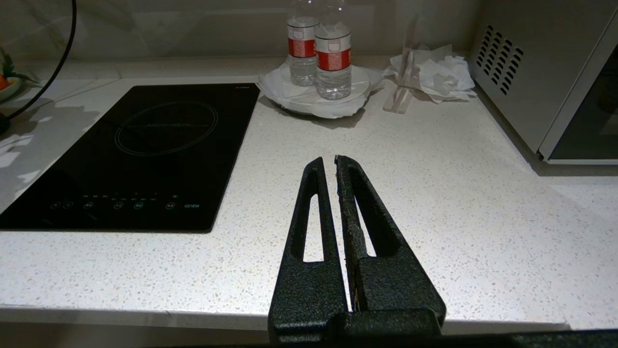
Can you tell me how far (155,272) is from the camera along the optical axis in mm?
359

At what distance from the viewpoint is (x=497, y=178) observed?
45.5 centimetres

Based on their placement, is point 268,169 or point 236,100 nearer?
point 268,169

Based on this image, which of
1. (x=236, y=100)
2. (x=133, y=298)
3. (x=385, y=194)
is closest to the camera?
(x=133, y=298)

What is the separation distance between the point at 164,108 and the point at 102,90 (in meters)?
0.211

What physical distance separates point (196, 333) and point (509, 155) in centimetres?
51.4

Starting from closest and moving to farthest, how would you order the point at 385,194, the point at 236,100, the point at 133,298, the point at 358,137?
1. the point at 133,298
2. the point at 385,194
3. the point at 358,137
4. the point at 236,100

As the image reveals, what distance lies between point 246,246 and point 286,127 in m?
0.263

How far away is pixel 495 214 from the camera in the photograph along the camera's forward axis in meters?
0.405

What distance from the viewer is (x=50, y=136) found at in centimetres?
57.9

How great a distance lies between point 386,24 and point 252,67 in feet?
1.059

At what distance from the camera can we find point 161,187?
459mm

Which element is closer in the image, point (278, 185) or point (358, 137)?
point (278, 185)

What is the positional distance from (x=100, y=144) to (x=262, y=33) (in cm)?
40.3

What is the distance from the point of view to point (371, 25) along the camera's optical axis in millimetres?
692

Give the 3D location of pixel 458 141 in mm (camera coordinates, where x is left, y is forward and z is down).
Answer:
(-250, 523, -57)

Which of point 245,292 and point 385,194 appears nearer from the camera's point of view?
point 245,292

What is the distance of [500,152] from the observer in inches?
19.71

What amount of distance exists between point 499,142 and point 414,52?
0.957 ft

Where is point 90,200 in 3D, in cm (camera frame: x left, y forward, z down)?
(31.7, 44.4, 3.7)

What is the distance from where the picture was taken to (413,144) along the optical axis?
522mm

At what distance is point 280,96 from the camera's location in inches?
23.61

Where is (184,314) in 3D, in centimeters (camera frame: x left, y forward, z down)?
(13.3, 32.4, 14.7)
